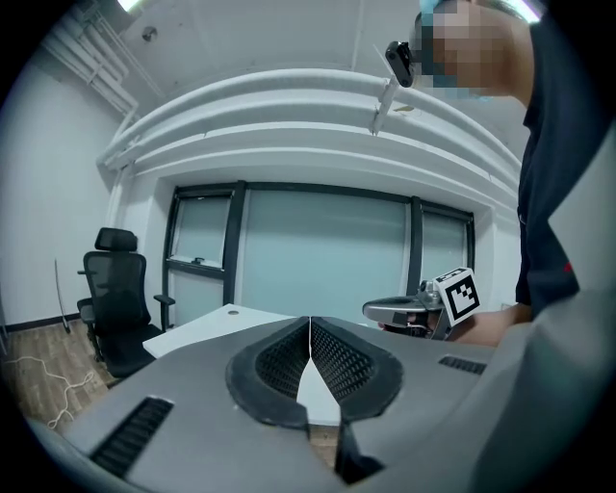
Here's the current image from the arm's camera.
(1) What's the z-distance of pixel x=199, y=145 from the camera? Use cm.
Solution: That's 99.2cm.
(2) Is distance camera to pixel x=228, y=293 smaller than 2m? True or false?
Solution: True
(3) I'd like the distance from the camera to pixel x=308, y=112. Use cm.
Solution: Roughly 71.6cm.
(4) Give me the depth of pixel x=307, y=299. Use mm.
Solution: The camera is 1280mm from pixel x=307, y=299.
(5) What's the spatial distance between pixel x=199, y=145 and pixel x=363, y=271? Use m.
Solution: 1.918m
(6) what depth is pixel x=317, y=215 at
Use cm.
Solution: Its depth is about 133.0cm.
